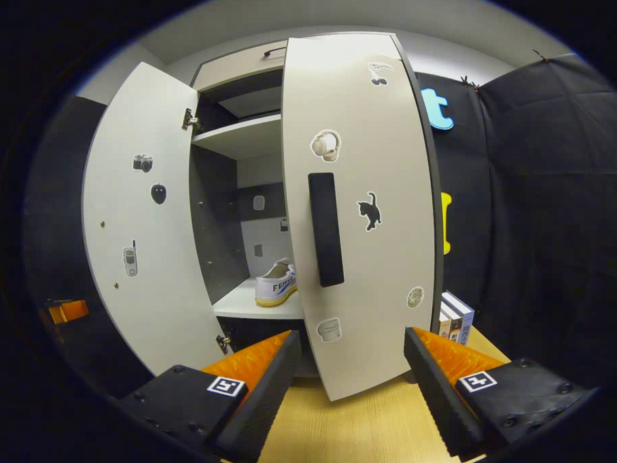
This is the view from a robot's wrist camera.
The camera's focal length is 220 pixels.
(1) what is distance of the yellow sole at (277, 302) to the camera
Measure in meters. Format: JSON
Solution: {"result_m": 0.454}
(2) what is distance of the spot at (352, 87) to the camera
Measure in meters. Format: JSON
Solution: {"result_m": 0.288}
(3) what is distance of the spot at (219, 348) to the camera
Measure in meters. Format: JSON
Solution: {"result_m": 0.414}
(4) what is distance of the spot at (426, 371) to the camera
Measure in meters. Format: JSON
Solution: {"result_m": 0.077}
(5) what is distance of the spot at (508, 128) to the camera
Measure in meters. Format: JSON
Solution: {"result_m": 0.551}
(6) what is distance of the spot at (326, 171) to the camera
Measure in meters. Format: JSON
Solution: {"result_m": 0.291}
